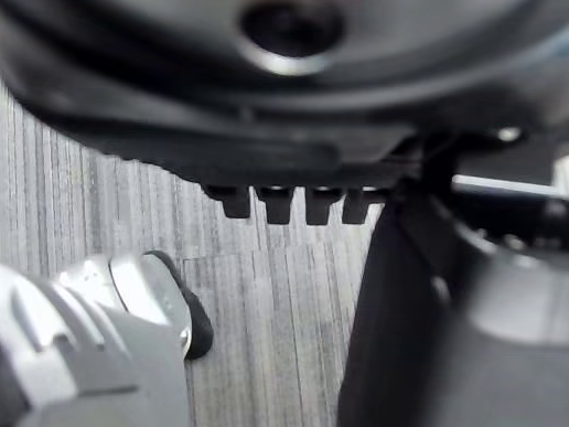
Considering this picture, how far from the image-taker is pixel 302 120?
49 millimetres

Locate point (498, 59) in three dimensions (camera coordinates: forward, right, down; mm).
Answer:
(41, 27, -20)

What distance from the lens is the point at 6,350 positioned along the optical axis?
91mm

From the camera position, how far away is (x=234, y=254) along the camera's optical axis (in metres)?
0.63

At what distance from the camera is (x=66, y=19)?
0.147ft

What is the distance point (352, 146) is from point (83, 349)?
0.372ft

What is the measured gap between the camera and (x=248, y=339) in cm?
62.3

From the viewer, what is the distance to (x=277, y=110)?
48mm

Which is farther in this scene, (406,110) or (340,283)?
(340,283)

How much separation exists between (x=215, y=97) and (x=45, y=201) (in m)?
0.64

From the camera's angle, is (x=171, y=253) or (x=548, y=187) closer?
(x=548, y=187)

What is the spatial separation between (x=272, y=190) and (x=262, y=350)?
583 mm

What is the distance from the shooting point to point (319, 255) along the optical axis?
676 mm

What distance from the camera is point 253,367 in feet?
2.04

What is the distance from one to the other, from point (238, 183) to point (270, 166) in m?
0.03

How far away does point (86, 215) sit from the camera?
1.886 ft

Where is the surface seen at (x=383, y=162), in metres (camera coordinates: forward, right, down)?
(0.066, 0.020, -0.010)

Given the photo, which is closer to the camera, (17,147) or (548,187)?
(548,187)

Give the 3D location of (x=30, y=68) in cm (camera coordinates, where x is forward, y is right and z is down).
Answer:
(4.8, -3.5, -2.0)

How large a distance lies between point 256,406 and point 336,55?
694 millimetres
